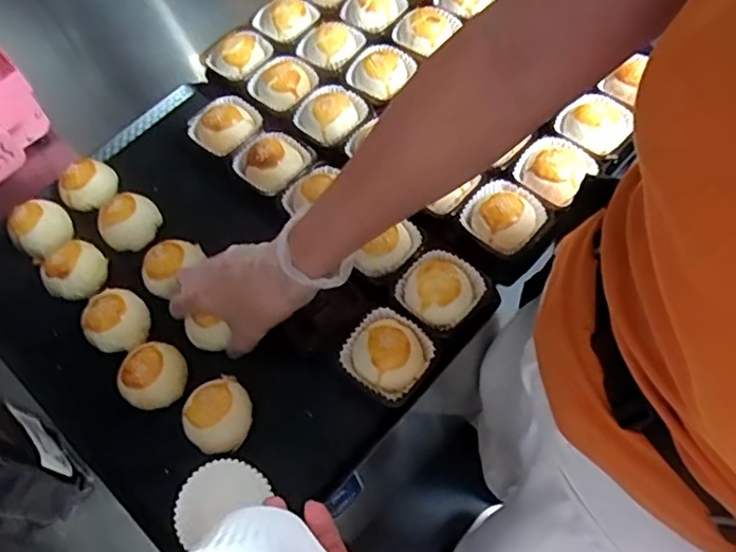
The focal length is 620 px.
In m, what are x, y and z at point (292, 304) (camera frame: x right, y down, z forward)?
(-0.060, 0.022, 0.487)

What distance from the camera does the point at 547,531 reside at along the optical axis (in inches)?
19.66

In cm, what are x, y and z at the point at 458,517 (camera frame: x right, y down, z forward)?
(18.8, 50.2, 128.0)

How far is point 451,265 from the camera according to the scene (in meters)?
0.55

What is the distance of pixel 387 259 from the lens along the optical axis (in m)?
0.55

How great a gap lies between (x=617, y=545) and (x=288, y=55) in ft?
1.92

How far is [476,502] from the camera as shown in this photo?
1286 millimetres

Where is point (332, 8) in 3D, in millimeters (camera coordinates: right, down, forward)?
(-43, -325, 748)

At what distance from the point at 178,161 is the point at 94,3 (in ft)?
1.40

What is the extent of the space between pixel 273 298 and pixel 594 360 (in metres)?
0.24

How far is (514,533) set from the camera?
22.54 inches

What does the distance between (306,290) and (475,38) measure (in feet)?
0.73

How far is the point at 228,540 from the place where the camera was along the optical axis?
0.913ft

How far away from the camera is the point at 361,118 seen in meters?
0.65

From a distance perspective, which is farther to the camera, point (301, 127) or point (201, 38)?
point (201, 38)

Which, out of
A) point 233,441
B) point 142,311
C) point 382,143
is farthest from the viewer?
point 142,311

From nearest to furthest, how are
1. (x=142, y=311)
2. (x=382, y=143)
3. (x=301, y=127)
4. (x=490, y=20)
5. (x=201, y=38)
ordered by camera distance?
(x=490, y=20) → (x=382, y=143) → (x=142, y=311) → (x=301, y=127) → (x=201, y=38)

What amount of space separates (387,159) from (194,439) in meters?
0.28

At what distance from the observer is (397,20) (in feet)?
2.37

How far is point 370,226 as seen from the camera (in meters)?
0.43

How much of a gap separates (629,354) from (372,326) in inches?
9.78

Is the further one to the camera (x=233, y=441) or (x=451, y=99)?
(x=233, y=441)
